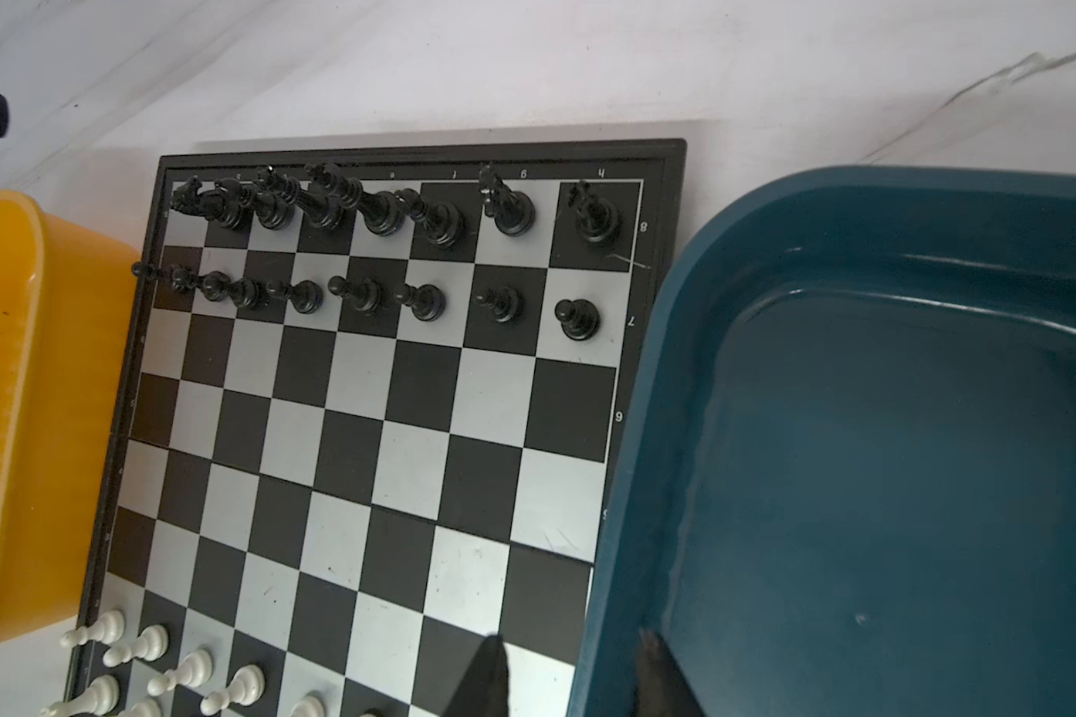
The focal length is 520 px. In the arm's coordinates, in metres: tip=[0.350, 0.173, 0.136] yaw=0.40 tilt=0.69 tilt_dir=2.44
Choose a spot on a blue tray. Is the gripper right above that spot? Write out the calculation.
Blue tray: pixel (965, 529)
Spot straight below the gripper: (650, 563)
Error right in the picture ≈ 0.100 m
Error up in the picture ≈ 0.010 m
Picture right, in the arm's axes = (cos(yaw), sin(yaw)) = (cos(0.40), sin(0.40)) = (0.921, 0.389)
Picture up, in the arm's axes = (-sin(yaw), cos(yaw)) = (-0.389, 0.921)
Move = error right * picture right + error up * picture up = 0.100 * (0.921, 0.389) + 0.010 * (-0.389, 0.921) = (0.088, 0.048) m
New position = tip + move = (0.350, 0.173) + (0.088, 0.048) = (0.438, 0.221) m
Length of the move = sqrt(0.088^2 + 0.048^2) = 0.100 m
Lined up (within 0.02 m)? 0.100 >= 0.02, so no
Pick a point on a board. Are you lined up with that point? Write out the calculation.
Board: pixel (357, 475)
Spot straight below the gripper: (650, 563)
Error right in the picture ≈ -0.139 m
Error up in the picture ≈ 0.025 m
Picture right, in the arm's axes = (cos(yaw), sin(yaw)) = (cos(0.40), sin(0.40)) = (0.921, 0.389)
Picture up, in the arm's axes = (-sin(yaw), cos(yaw)) = (-0.389, 0.921)
Move = error right * picture right + error up * picture up = -0.139 * (0.921, 0.389) + 0.025 * (-0.389, 0.921) = (-0.138, -0.031) m
New position = tip + move = (0.350, 0.173) + (-0.138, -0.031) = (0.212, 0.142) m
Length of the move = sqrt((-0.138)^2 + (-0.031)^2) = 0.141 m
Lined up (within 0.02 m)? 0.141 >= 0.02, so no
